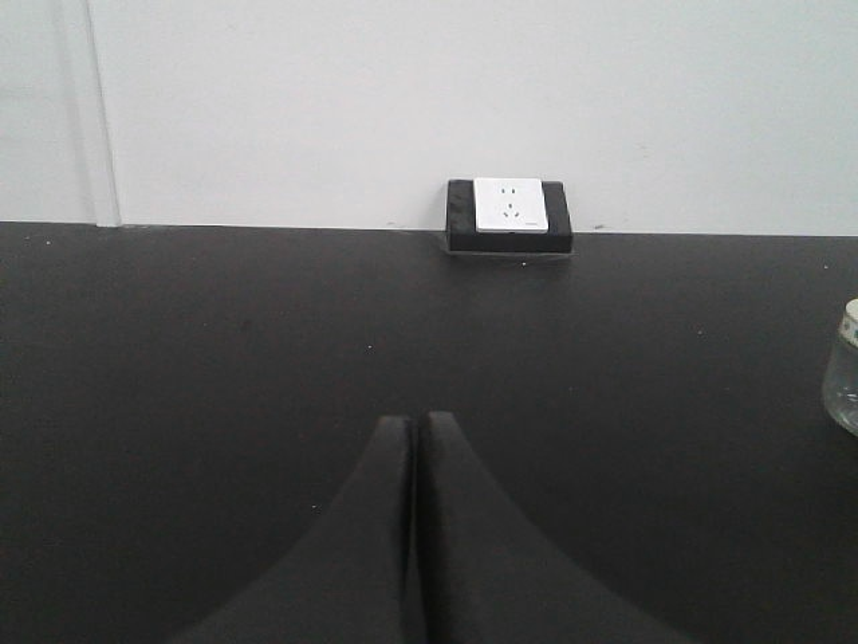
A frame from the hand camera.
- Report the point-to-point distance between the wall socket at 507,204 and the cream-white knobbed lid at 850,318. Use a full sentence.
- The actual distance between the wall socket at 507,204 and the cream-white knobbed lid at 850,318 is close to 17.0in.
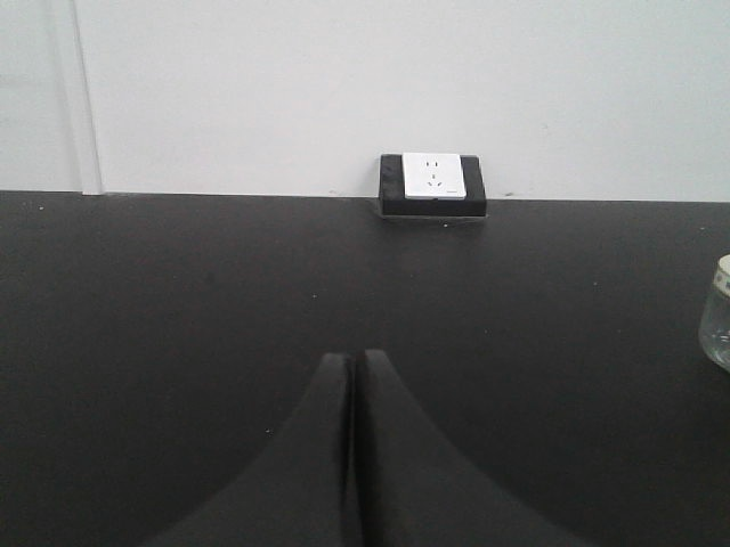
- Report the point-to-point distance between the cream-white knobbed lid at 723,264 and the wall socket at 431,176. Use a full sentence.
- The actual distance between the cream-white knobbed lid at 723,264 and the wall socket at 431,176 is close to 16.9in.
